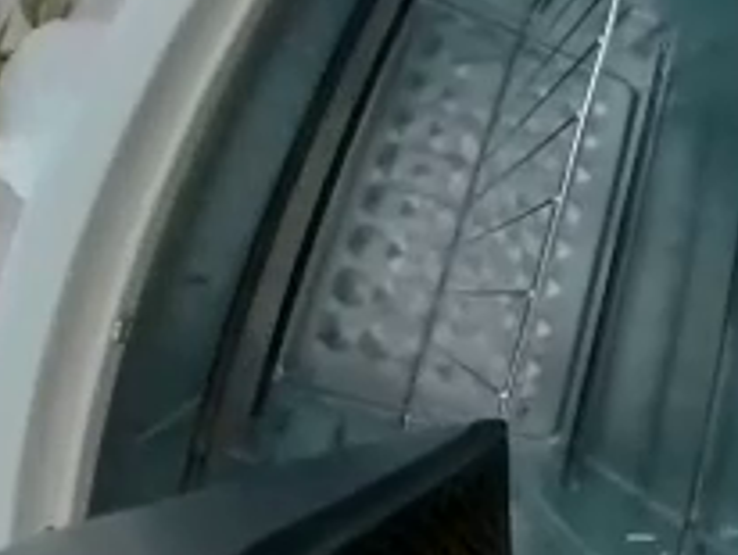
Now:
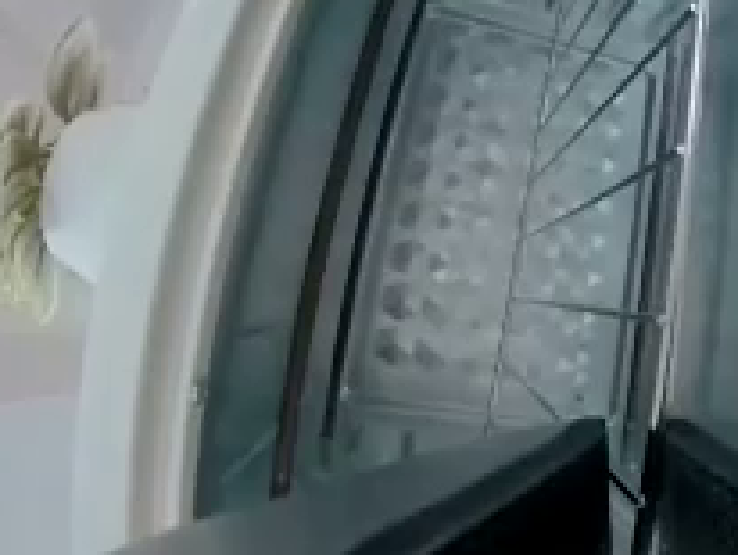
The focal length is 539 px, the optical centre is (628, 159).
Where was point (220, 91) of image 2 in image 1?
[201, 24]
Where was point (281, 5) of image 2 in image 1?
out of view
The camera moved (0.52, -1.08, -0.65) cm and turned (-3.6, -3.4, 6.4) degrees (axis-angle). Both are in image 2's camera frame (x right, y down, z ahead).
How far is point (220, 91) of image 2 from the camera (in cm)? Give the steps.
Same point in image 1: (201, 24)
Lens distortion: too large to triangulate
Depth by eye ≈ 12.1 cm
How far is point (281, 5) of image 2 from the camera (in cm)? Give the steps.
Same point in image 1: out of view, so can't triangulate
Depth by eye ≈ 13.7 cm
